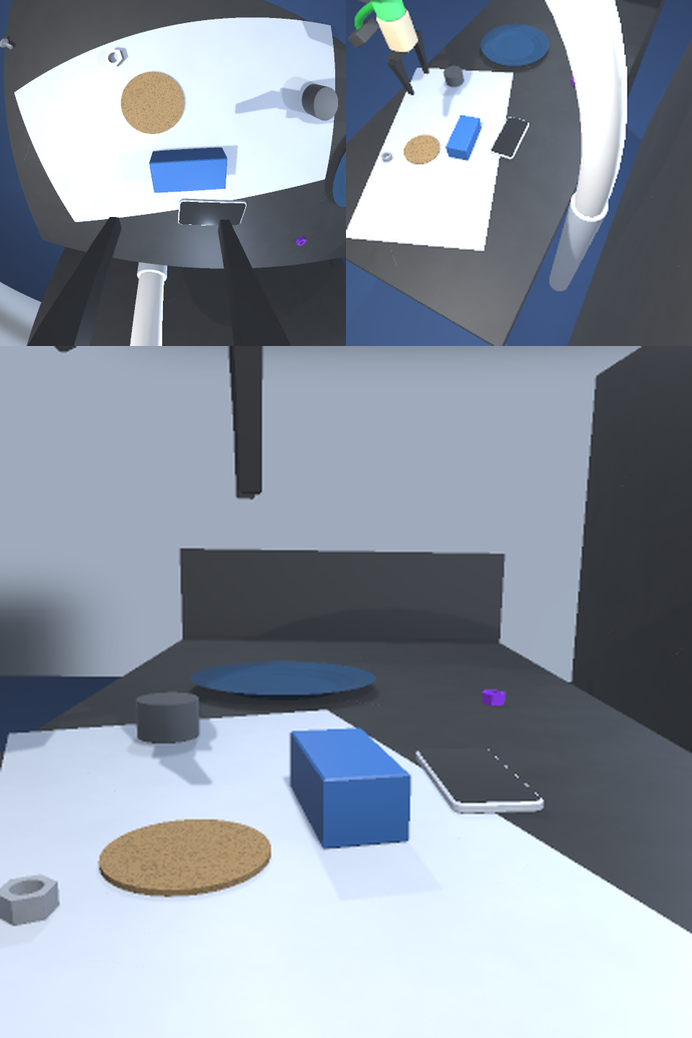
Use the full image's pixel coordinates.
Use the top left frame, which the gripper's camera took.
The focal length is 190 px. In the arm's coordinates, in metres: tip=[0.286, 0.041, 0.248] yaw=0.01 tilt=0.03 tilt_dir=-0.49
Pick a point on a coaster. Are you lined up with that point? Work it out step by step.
Coaster: at (152, 102)
Going straight down, the gripper lands at: (175, 127)
Offset right in the picture: about -0.036 m
Offset up in the picture: about 0.042 m
Picture right, in the arm's axes = (cos(yaw), sin(yaw)) = (cos(0.01), sin(0.01)) = (1.000, 0.010)
Picture up, in the arm's axes = (-sin(yaw), cos(yaw)) = (-0.010, 1.000)
Move = offset right * picture right + offset up * picture up = -0.036 * (1.000, 0.010) + 0.042 * (-0.010, 1.000) = (-0.036, 0.042) m
Target = tip + move = (0.286, 0.041) + (-0.036, 0.042) = (0.250, 0.083) m
Distance to move = sqrt((-0.036)^2 + 0.042^2) = 0.055 m
Lined up (within 0.02 m)? 0.055 >= 0.02, so no
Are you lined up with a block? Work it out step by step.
Block: at (188, 169)
Going straight down, the gripper lands at: (175, 127)
Offset right in the picture: about 0.021 m
Offset up in the picture: about -0.053 m
Picture right, in the arm's axes = (cos(yaw), sin(yaw)) = (cos(0.01), sin(0.01)) = (1.000, 0.010)
Picture up, in the arm's axes = (-sin(yaw), cos(yaw)) = (-0.010, 1.000)
Move = offset right * picture right + offset up * picture up = 0.021 * (1.000, 0.010) + (-0.053) * (-0.010, 1.000) = (0.022, -0.053) m
Target = tip + move = (0.286, 0.041) + (0.022, -0.053) = (0.308, -0.012) m
Distance to move = sqrt(0.022^2 + (-0.053)^2) = 0.057 m
Lined up (within 0.02 m)? 0.057 >= 0.02, so no
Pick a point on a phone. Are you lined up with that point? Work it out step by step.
Phone: at (210, 211)
Going straight down, the gripper lands at: (175, 127)
Offset right in the picture: about 0.070 m
Offset up in the picture: about -0.175 m
Picture right, in the arm's axes = (cos(yaw), sin(yaw)) = (cos(0.01), sin(0.01)) = (1.000, 0.010)
Picture up, in the arm's axes = (-sin(yaw), cos(yaw)) = (-0.010, 1.000)
Move = offset right * picture right + offset up * picture up = 0.070 * (1.000, 0.010) + (-0.175) * (-0.010, 1.000) = (0.072, -0.174) m
Target = tip + move = (0.286, 0.041) + (0.072, -0.174) = (0.358, -0.133) m
Distance to move = sqrt(0.072^2 + (-0.174)^2) = 0.188 m
Lined up (within 0.02 m)? 0.188 >= 0.02, so no
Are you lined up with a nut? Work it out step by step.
Nut: at (110, 54)
Going straight down, the gripper lands at: (175, 127)
Offset right in the picture: about -0.098 m
Offset up in the picture: about 0.125 m
Picture right, in the arm's axes = (cos(yaw), sin(yaw)) = (cos(0.01), sin(0.01)) = (1.000, 0.010)
Picture up, in the arm's axes = (-sin(yaw), cos(yaw)) = (-0.010, 1.000)
Move = offset right * picture right + offset up * picture up = -0.098 * (1.000, 0.010) + 0.125 * (-0.010, 1.000) = (-0.099, 0.124) m
Target = tip + move = (0.286, 0.041) + (-0.099, 0.124) = (0.187, 0.165) m
Distance to move = sqrt((-0.099)^2 + 0.124^2) = 0.159 m
Lined up (within 0.02 m)? 0.159 >= 0.02, so no
